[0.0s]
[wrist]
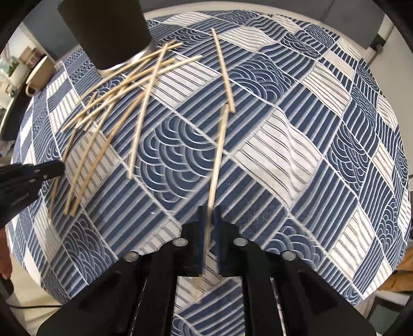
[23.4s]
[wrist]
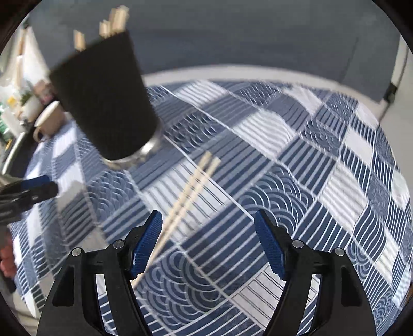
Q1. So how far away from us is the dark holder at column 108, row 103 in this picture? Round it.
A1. 13 cm

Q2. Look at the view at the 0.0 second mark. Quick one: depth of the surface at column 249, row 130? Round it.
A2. 14 cm

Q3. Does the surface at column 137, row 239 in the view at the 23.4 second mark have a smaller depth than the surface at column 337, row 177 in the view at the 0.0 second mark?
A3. yes

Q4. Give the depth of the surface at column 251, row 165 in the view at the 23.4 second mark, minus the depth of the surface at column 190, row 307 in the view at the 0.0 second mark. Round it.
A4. 8 cm

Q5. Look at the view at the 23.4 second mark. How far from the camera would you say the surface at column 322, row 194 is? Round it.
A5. 16 cm

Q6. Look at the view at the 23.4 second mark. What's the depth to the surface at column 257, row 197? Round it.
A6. 16 cm

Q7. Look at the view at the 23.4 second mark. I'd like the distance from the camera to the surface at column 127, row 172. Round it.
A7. 20 cm

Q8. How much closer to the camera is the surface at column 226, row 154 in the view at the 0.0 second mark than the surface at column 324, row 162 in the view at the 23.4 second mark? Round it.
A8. 4 cm

